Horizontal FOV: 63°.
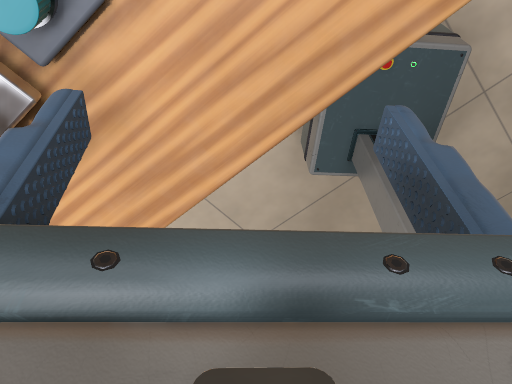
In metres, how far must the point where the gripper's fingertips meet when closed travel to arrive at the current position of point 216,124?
0.659

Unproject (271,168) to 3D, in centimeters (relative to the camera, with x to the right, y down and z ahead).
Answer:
(6.8, -10.4, 185.6)

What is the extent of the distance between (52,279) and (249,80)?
72.4cm

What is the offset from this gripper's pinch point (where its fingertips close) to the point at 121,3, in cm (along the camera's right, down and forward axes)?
(-20.6, -27.2, 50.6)

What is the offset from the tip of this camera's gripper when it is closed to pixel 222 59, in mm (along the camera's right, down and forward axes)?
(-51, -203, 570)

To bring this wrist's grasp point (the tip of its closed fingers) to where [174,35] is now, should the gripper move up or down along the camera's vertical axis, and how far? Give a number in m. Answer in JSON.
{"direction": "up", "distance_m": 0.234}

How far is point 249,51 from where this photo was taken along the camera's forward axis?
72.6 cm

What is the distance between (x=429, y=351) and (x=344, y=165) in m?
1.521

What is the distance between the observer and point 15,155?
0.114m

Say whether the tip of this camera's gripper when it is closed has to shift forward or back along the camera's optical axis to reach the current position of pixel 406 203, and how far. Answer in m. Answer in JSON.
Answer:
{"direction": "back", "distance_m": 0.022}

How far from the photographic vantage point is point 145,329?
2.38 inches

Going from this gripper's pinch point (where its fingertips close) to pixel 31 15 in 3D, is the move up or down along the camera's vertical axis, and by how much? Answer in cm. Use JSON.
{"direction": "up", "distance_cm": 21.5}

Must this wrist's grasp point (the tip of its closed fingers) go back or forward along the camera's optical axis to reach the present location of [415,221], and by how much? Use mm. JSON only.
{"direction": "back", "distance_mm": 29}

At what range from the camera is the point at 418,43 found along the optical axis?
128.6 cm

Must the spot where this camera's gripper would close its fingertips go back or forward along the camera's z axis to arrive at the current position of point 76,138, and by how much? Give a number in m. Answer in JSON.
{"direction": "back", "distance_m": 0.019}

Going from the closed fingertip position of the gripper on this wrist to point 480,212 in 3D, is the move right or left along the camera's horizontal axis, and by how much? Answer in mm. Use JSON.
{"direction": "right", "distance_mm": 65}

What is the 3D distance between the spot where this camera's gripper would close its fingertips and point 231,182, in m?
1.733

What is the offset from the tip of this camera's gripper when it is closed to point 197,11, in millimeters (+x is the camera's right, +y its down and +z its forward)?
(-88, -265, 520)

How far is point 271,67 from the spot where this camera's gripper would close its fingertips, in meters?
0.616
